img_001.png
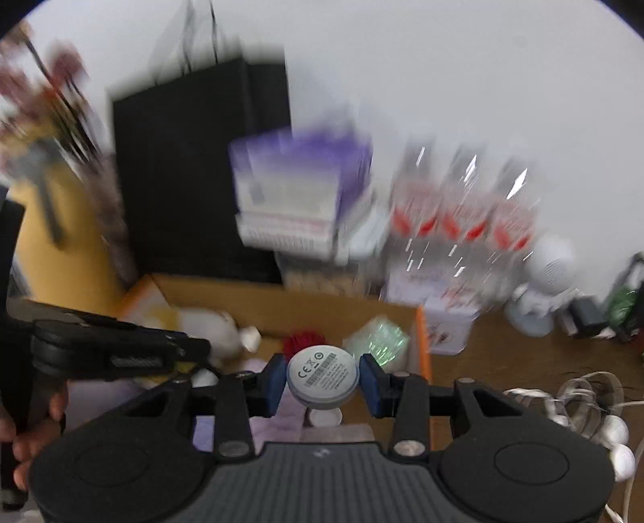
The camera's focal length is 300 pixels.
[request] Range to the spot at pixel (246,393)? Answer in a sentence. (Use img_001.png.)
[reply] I'd estimate 0.092 m.
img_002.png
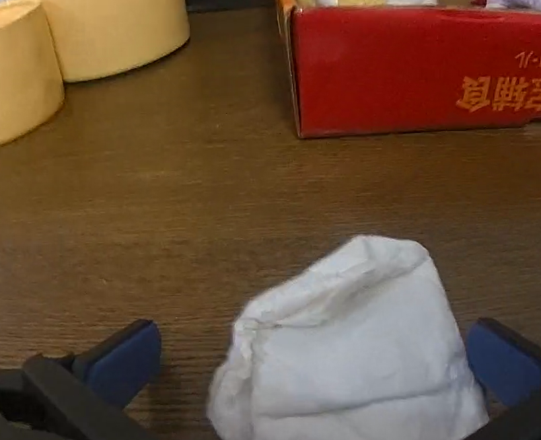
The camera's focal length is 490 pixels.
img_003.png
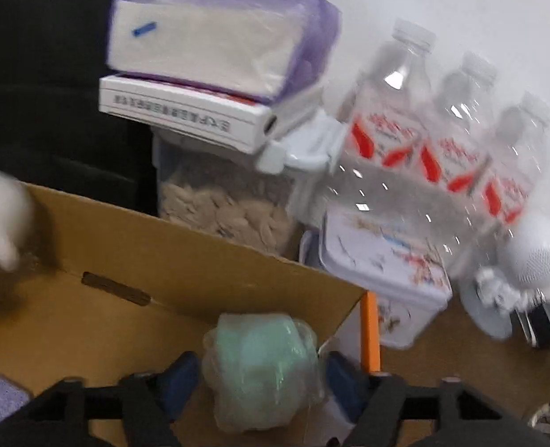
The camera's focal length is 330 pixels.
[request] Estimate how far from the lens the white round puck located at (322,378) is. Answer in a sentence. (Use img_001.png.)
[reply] The white round puck located at (322,378) sits about 0.126 m away.
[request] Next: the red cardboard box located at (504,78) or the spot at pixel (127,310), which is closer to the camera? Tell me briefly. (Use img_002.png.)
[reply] The spot at pixel (127,310).
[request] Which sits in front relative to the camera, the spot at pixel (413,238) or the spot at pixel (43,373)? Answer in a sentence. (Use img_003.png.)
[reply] I'd say the spot at pixel (43,373).
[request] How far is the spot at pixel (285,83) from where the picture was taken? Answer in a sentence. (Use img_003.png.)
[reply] I'd say 0.138 m.
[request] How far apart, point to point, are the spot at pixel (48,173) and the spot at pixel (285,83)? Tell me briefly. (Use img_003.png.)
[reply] About 0.219 m, straight-line.
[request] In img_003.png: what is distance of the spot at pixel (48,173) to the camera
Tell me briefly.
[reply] About 0.234 m from the camera.
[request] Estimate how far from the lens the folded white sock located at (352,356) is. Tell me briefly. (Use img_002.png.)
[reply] 0.137 m from the camera.
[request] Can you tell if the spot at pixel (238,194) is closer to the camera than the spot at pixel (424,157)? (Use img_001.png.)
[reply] yes
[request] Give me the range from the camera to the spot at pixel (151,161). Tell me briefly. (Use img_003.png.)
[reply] Maybe 0.216 m.
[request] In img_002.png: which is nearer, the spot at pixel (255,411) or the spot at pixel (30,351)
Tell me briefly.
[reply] the spot at pixel (255,411)
